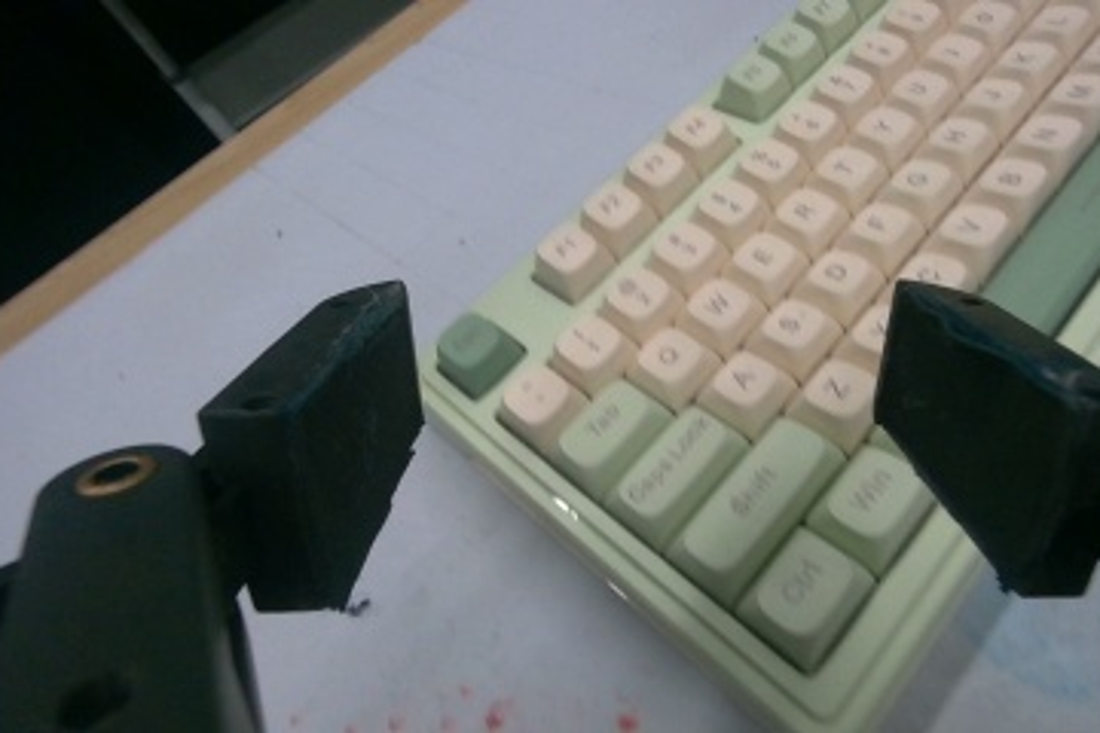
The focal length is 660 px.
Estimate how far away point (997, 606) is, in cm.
13.9
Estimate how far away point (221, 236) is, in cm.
31.9
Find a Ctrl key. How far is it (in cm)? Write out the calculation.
Position in the image: (811, 590)
Opposite edges: (771, 643), (839, 553)
Apparent size = sqrt((839 - 771)^2 + (643 - 553)^2) = 113 px
Real size ≈ 2.1 cm
Distance from the camera = focal length * real size / apparent size = 660 * 2.1 / 113 = 12.3 cm
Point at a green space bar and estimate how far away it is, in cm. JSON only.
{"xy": [1074, 236], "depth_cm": 15.2}
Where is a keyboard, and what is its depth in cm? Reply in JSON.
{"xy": [997, 148], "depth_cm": 17.9}
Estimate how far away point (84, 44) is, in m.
1.241
